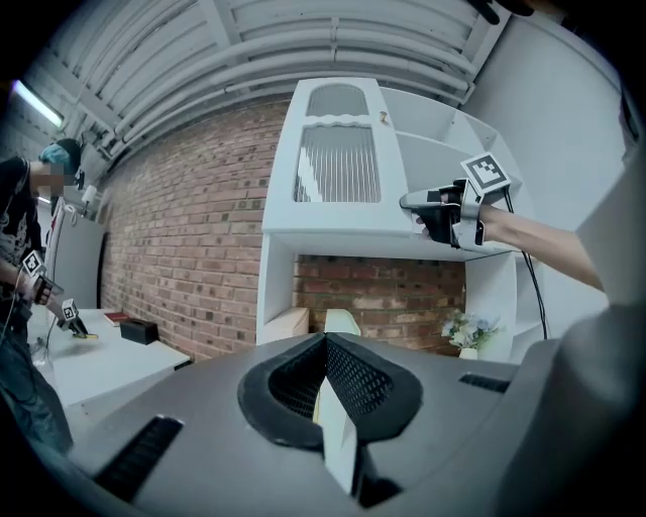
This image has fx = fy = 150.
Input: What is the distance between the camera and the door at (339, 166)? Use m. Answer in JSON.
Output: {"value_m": 0.317}
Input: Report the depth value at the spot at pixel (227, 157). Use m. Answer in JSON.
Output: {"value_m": 0.711}
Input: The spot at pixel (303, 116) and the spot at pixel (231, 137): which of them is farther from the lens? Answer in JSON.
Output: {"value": "spot at pixel (231, 137)"}
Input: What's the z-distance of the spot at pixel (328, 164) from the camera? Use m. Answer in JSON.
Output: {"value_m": 0.319}
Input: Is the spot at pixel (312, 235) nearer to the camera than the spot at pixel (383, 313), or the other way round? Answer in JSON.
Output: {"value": "spot at pixel (312, 235)"}
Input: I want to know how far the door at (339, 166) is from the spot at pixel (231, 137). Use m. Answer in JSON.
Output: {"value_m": 0.942}
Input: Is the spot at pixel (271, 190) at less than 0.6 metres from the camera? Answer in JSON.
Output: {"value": true}
